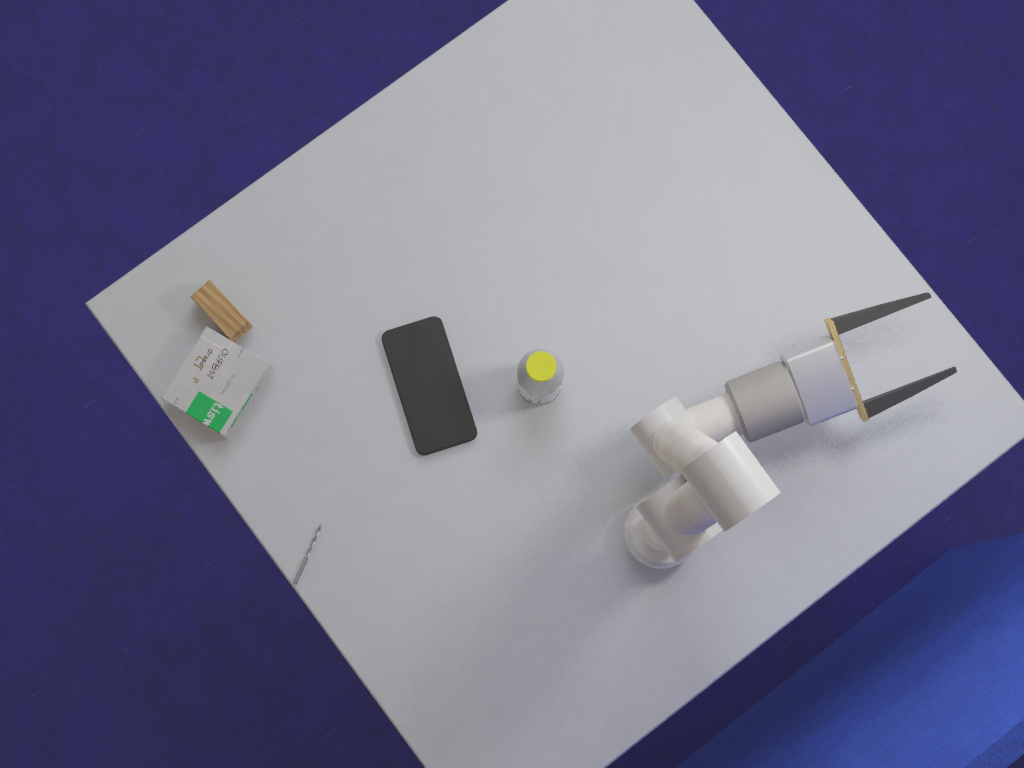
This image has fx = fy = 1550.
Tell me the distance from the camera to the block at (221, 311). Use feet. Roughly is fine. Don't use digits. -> Five feet.
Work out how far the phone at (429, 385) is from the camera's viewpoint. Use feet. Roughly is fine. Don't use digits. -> Five feet.
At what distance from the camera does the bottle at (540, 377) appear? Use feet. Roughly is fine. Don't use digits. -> Five feet.
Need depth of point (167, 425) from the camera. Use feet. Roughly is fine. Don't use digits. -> Eight feet.
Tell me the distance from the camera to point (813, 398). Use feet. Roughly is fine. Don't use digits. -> Five feet.
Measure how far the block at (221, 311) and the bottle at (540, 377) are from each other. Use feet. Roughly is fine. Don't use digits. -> One foot.
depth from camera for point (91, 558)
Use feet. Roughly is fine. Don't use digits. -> Eight feet.
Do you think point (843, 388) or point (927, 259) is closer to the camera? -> Point (843, 388).
